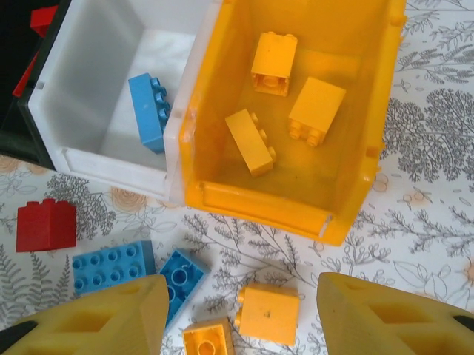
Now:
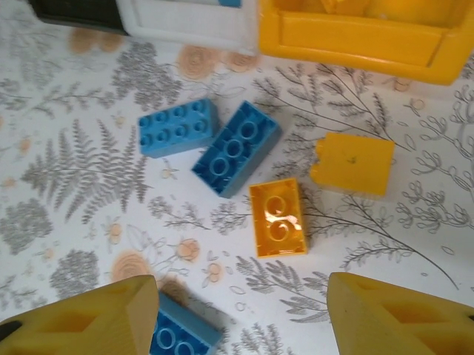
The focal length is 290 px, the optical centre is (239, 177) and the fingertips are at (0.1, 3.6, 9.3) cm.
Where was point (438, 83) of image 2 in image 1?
[330, 244]
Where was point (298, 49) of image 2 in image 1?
[219, 209]
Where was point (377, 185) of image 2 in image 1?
[287, 337]
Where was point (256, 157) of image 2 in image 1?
[188, 300]
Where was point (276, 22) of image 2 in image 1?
[199, 191]
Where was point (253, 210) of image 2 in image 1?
[187, 353]
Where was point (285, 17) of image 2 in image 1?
[207, 186]
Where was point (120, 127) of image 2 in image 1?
[52, 255]
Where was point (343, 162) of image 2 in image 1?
[260, 315]
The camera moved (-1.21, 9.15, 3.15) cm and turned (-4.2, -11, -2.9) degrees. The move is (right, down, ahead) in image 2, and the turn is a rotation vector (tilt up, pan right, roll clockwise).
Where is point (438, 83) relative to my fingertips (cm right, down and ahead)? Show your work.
In image 1: (330, 244)
Lens distortion: small
Without the rotation = (330, 244) rotated by (4.2, 11, 2.9) degrees = (391, 233)
Disparity in y = 233 - 83 = 150 px
Pixels from centre = 233 - 177 = 56 px
Depth = (focal length × move down - pixels from centre × move ahead) / disparity = (290 × 9.15 - 56 × 3.15) / 150 = (2653.5 - 176.4) / 150 = 2477.1 / 150 = 16.5 cm
Right of the camera ≈ 11.5 cm
Down from the camera ≈ -5.4 cm
From the fingertips = (right, down, depth) - fingertips = (11.5, -5.4, 16.5) - (0.1, 3.6, 9.3) = (11.4, -9.0, 7.2) cm
If I closed now, would that point be between the fingertips? no
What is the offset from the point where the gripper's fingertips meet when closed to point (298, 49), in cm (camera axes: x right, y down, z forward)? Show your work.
In image 1: (219, 209)
Lens distortion: small
Without the rotation = (219, 209) rotated by (4.2, 11, 2.9) degrees = (274, 188)
Disparity in y = 188 - 49 = 139 px
Pixels from centre = 188 - 177 = 11 px
Depth = (focal length × move down - pixels from centre × move ahead) / disparity = (290 × 9.15 - 11 × 3.15) / 139 = (2653.5 - 34.65) / 139 = 2618.85 / 139 = 18.8 cm
Right of the camera = (x - centre x) × depth / focal length = (298 - 239) × 18.8 / 290 = 3.8 cm
Down from the camera = (y - centre y) × depth / focal length = (49 - 177) × 18.8 / 290 = -8.3 cm
From the fingertips = (right, down, depth) - fingertips = (3.8, -8.3, 18.8) - (0.1, 3.6, 9.3) = (3.7, -11.9, 9.5) cm
If I closed now, would that point be between the fingertips? no
